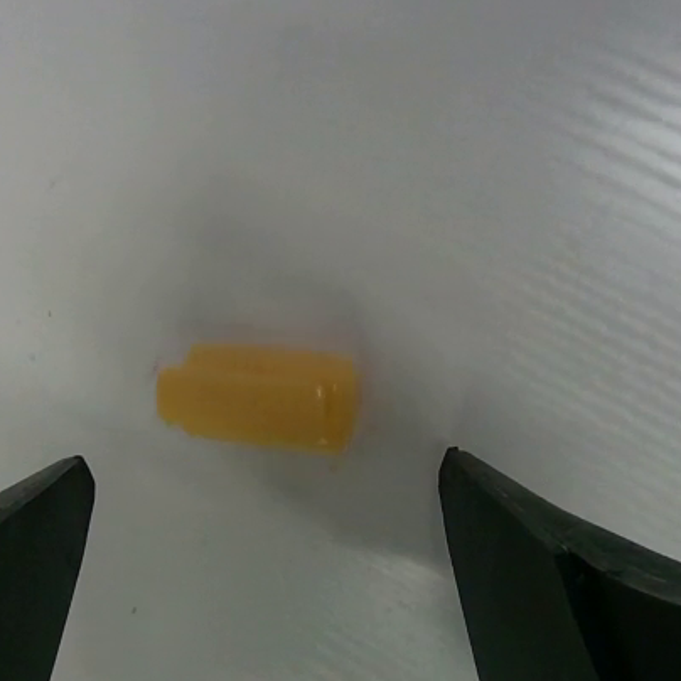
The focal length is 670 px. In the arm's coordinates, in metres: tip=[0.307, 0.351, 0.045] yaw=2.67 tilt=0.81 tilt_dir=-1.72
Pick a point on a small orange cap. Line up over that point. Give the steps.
Small orange cap: at (258, 398)
Going straight down, the gripper lands at: (289, 452)
Gap right in the image ≈ -0.002 m
Gap up in the image ≈ 0.016 m
Image right, in the arm's axes = (cos(yaw), sin(yaw)) = (cos(2.67), sin(2.67)) = (-0.891, 0.454)
Image up, in the arm's axes = (-sin(yaw), cos(yaw)) = (-0.454, -0.891)
Move = gap right × image right + gap up × image up = -0.002 × (-0.891, 0.454) + 0.016 × (-0.454, -0.891) = (-0.005, -0.015) m
Target = tip + move = (0.307, 0.351) + (-0.005, -0.015) = (0.302, 0.336) m
Length of the move = √((-0.005)² + (-0.015)²) = 0.016 m
Lined up before moving (within 0.02 m)? 0.016 < 0.02, so yes
